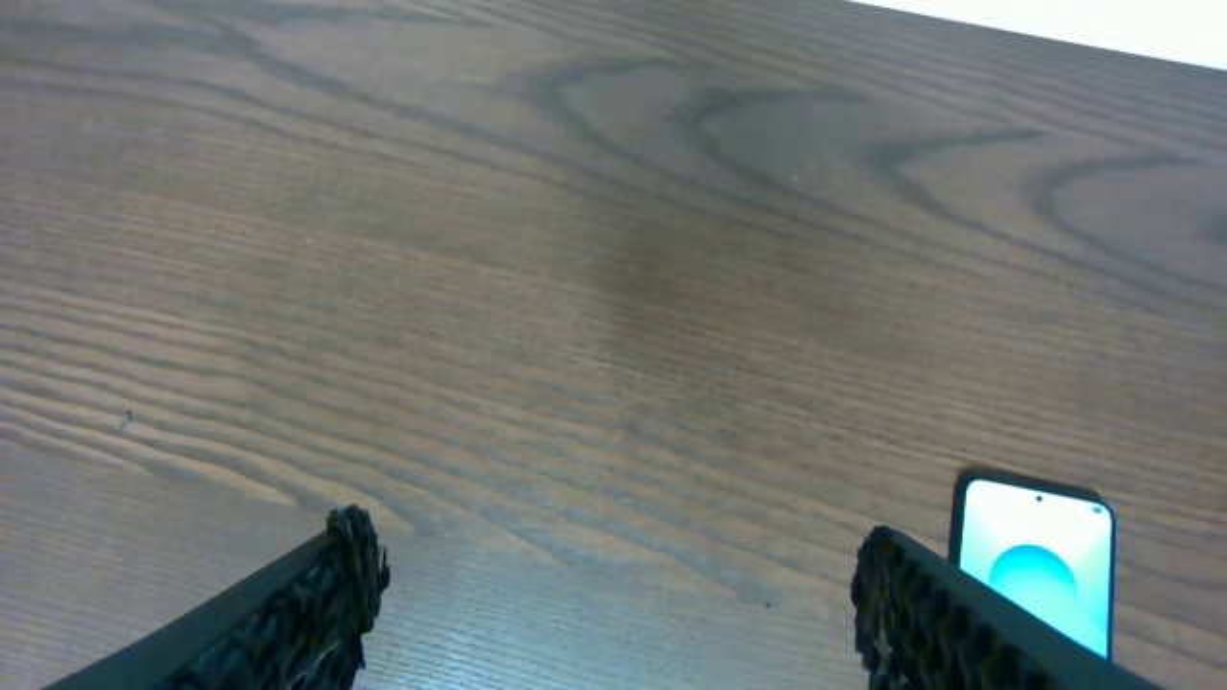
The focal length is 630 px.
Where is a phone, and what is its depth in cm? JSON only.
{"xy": [1032, 526], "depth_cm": 30.0}
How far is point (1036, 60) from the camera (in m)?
0.368
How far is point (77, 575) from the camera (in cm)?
29.7
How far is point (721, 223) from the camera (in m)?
0.342
